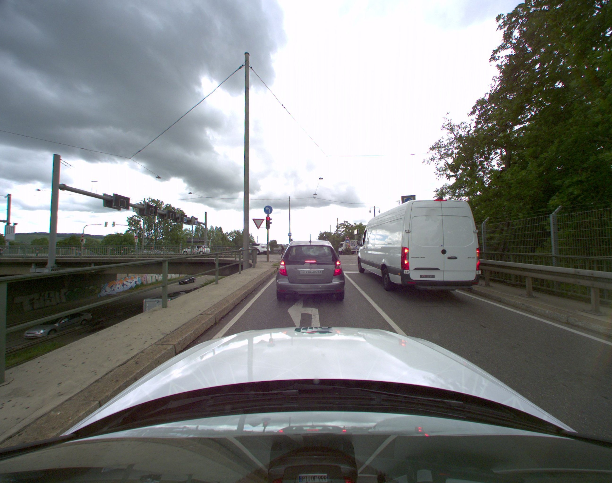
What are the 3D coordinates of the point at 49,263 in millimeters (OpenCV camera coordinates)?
(-19164, 1699, 16845)

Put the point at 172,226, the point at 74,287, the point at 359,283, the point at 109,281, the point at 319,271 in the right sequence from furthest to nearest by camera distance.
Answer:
the point at 172,226 > the point at 109,281 > the point at 74,287 > the point at 359,283 > the point at 319,271

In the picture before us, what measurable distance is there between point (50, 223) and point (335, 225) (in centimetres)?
6614

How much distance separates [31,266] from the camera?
18.7 m

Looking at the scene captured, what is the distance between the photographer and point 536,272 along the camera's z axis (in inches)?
211

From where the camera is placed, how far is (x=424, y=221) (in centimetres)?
554

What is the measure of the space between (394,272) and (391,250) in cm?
69

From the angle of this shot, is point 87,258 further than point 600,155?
Yes

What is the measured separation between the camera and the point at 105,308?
2978 centimetres

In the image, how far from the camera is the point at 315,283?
5.55m

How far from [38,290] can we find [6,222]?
73.6ft

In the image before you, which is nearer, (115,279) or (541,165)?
(541,165)

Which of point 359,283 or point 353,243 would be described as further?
point 353,243

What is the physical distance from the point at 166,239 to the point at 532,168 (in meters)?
88.6

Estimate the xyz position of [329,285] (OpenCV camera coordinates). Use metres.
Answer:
(0.45, 1.08, 5.50)

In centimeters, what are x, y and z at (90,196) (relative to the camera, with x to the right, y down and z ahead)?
(-1918, -378, 1998)

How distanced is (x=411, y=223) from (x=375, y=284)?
3170 millimetres

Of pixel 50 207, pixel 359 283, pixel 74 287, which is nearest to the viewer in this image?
pixel 359 283

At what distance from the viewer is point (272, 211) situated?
52.8 ft

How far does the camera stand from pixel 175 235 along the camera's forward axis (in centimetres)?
7773

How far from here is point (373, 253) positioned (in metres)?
8.58

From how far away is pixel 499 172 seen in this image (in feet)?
35.6

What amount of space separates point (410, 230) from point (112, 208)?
91.1 feet
